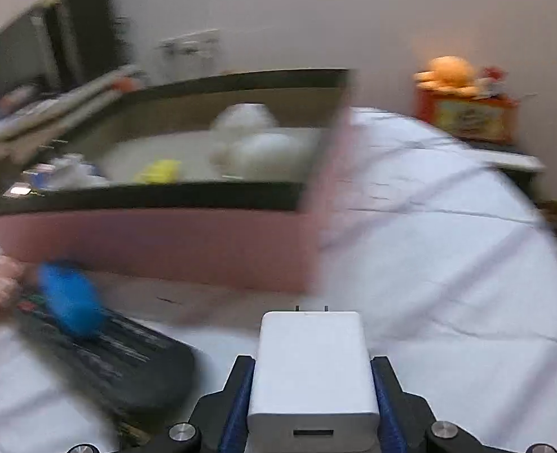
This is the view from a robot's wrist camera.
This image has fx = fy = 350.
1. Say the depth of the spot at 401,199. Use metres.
~0.215 m
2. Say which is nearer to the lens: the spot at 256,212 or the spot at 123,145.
the spot at 256,212
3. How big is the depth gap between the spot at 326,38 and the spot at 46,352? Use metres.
~0.990 m
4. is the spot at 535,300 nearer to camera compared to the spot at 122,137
yes
